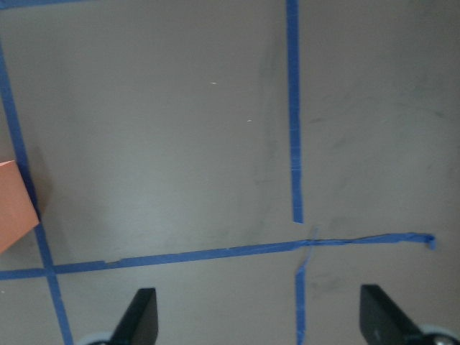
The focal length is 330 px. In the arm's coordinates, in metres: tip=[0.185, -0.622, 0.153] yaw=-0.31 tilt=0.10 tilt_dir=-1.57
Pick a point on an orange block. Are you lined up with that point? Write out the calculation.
Orange block: at (18, 215)
Where the gripper would land: (240, 202)
Gap right in the picture ≈ -0.190 m
Gap up in the picture ≈ 0.002 m
Picture right, in the arm's axes = (cos(yaw), sin(yaw)) = (cos(-0.31), sin(-0.31)) = (0.952, -0.305)
Picture up, in the arm's axes = (-sin(yaw), cos(yaw)) = (0.305, 0.952)
Move = gap right × picture right + gap up × picture up = -0.190 × (0.952, -0.305) + 0.002 × (0.305, 0.952) = (-0.180, 0.060) m
Target = tip + move = (0.185, -0.622) + (-0.180, 0.060) = (0.005, -0.562) m
Distance to move = √((-0.180)² + 0.060²) = 0.190 m
Lined up (within 0.02 m)? 0.190 ≥ 0.02, so no
